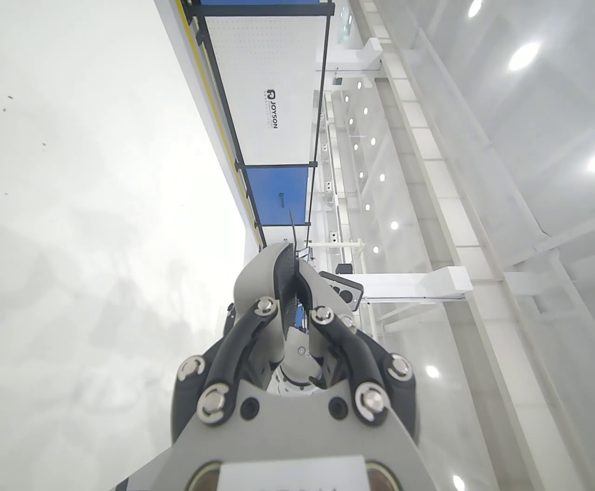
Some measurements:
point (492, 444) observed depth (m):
2.360
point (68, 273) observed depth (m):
0.178
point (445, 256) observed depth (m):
3.444
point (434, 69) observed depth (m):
3.945
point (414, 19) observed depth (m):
4.119
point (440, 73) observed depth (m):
3.814
